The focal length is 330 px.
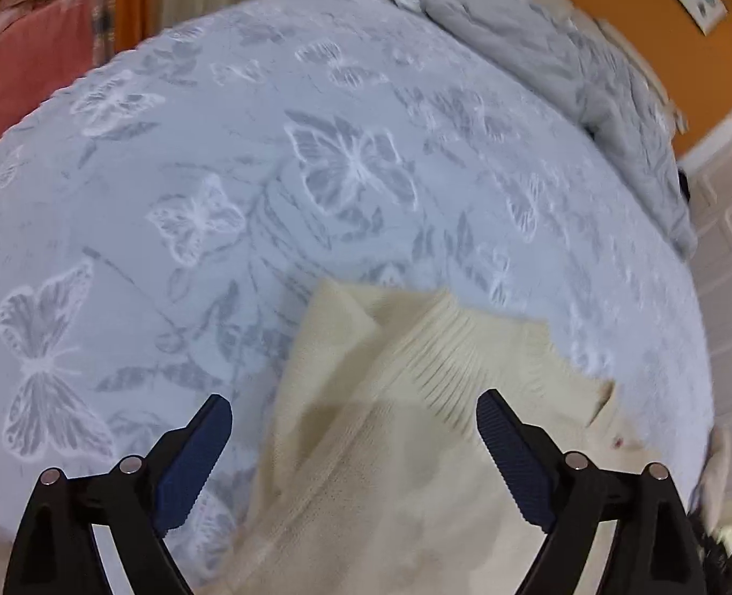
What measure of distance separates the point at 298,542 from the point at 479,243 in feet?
0.96

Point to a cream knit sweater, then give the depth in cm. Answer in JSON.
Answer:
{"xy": [380, 489], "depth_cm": 16.0}

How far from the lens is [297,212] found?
0.790 feet

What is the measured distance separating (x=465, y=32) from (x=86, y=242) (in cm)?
96.0

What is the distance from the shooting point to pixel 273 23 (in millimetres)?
370

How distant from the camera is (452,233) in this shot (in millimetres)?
299

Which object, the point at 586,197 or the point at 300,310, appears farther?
the point at 586,197

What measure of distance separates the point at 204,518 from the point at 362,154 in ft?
1.05

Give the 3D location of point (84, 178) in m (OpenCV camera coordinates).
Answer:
(-0.225, -0.098, 0.179)

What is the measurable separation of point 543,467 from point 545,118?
0.84m

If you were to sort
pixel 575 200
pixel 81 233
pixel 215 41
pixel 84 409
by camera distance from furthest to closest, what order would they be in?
1. pixel 575 200
2. pixel 215 41
3. pixel 81 233
4. pixel 84 409

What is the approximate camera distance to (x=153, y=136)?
21.8cm

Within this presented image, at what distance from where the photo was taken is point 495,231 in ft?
1.09

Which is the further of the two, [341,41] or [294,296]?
[341,41]

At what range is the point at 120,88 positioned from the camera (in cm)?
22.2

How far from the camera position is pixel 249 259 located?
8.35 inches

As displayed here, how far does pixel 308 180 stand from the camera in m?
0.26

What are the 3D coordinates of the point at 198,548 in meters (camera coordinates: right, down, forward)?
(-0.095, 0.144, 0.130)
